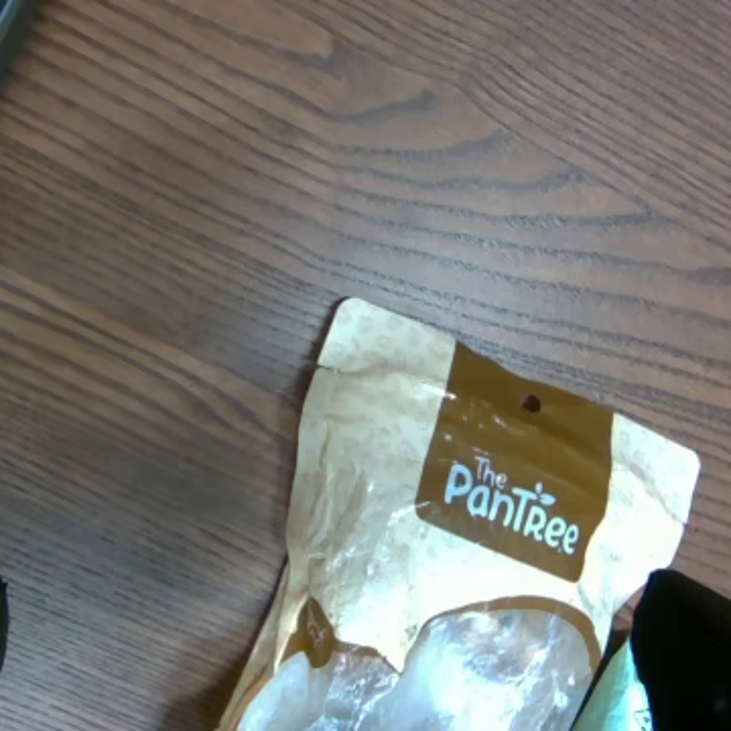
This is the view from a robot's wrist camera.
Operator: Is the tan pouch positioned to the left or right of the gripper in this frame? Use a full sentence.
Robot: For alignment with the tan pouch, the direction of travel is right.
Operator: Along the gripper's axis, how far is the tan pouch ahead of the jaws, in centimetres? Round it. Use a full sentence.
Robot: Moving straight along its axis, the tool tip reaches the level of the tan pouch after 10 centimetres.
